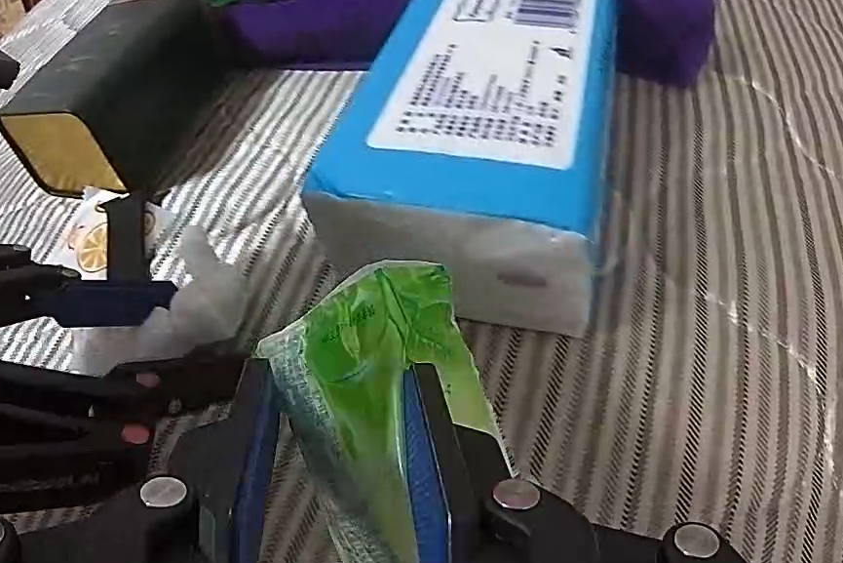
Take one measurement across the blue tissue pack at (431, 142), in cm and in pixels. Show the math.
Physical size ≈ 9.0 cm
Endpoints: (327, 137), (607, 153)
Size in the image = √((607 − 327)² + (153 − 137)²) = 280 px
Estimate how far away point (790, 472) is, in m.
0.14
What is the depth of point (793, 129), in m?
0.22
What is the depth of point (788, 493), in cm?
13.3
